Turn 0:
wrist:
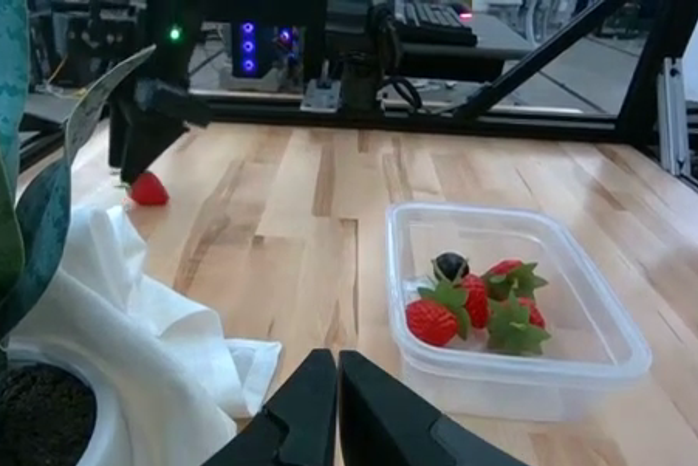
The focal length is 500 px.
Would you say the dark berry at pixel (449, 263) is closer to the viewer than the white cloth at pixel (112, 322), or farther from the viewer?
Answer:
Farther
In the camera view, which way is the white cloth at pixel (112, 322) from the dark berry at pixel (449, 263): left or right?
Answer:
Left
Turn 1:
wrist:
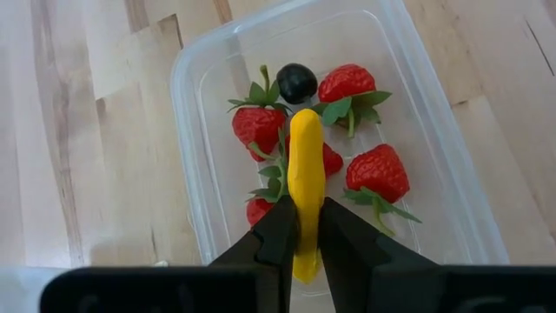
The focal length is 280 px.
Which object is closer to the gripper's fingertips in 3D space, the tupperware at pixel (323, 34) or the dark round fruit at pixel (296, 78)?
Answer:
The dark round fruit
